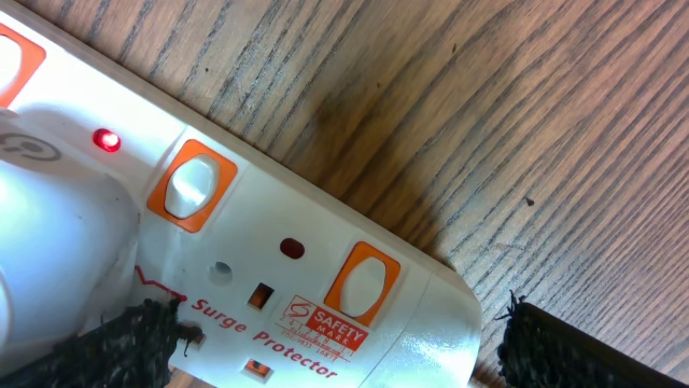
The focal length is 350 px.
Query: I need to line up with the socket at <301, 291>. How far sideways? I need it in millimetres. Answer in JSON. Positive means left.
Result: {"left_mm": 11}
